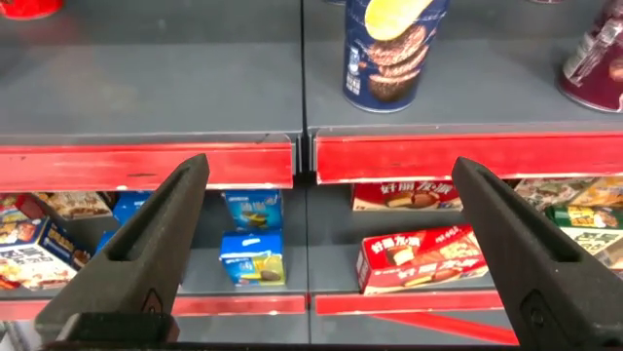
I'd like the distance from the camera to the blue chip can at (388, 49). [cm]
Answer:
24
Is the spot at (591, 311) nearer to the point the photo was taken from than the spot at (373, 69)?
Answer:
Yes
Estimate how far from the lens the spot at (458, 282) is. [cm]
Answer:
60
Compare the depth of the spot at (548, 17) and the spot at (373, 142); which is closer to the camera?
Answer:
spot at (373, 142)
